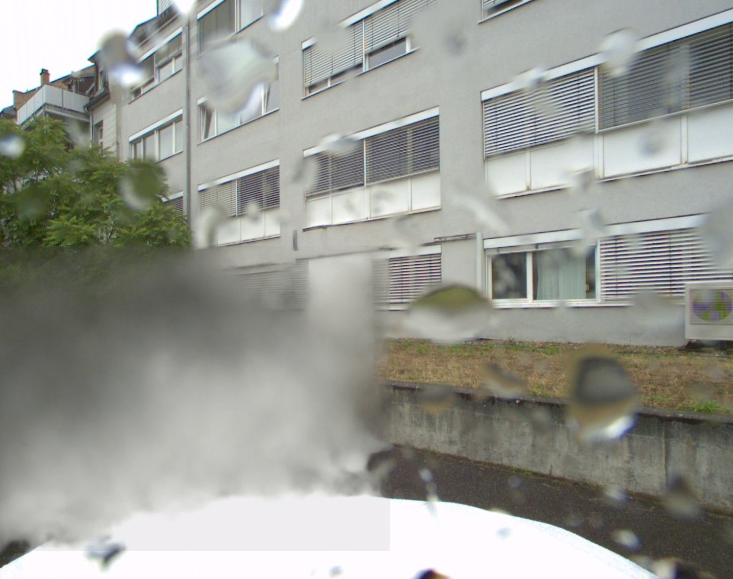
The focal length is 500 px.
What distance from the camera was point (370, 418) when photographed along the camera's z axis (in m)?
5.65

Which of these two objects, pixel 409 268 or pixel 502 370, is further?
pixel 409 268

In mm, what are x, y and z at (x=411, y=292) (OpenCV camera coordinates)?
(1010, 74, 12031)

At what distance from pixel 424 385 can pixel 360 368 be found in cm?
161

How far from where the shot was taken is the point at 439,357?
805 centimetres

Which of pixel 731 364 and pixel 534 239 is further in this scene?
pixel 534 239

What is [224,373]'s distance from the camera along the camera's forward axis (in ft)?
15.5

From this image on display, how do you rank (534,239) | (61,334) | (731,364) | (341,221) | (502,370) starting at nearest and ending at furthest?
(61,334) → (502,370) → (731,364) → (534,239) → (341,221)

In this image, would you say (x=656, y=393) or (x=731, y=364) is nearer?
(x=656, y=393)

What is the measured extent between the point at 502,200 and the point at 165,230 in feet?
28.4

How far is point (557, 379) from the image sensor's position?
18.2 feet

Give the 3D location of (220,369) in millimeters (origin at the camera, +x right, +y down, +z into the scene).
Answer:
(-1429, 768, 4629)

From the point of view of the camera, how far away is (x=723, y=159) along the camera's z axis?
862cm

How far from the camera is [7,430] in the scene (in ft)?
10.4

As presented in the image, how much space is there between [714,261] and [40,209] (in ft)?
52.0

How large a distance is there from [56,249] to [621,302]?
14.4 m

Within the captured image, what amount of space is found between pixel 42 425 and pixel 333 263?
10219 millimetres

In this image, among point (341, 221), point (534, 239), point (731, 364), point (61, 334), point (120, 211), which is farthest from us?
point (120, 211)

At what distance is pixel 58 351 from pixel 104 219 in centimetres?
1150

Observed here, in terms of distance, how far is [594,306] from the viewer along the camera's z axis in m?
9.57

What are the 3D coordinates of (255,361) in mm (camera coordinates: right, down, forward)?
(-1178, 744, 5053)

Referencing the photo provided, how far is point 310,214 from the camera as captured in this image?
14.1 meters

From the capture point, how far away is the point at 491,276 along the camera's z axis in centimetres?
1223
